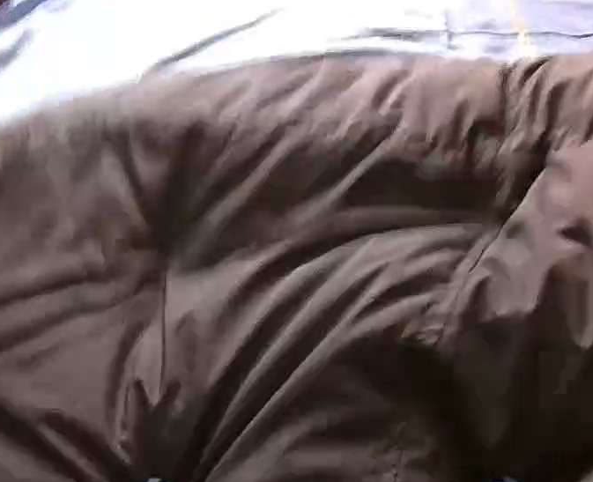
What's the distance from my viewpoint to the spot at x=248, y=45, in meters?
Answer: 0.444 m.
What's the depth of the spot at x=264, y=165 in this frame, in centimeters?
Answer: 16.0 cm.
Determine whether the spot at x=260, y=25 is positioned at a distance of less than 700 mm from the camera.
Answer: Yep.
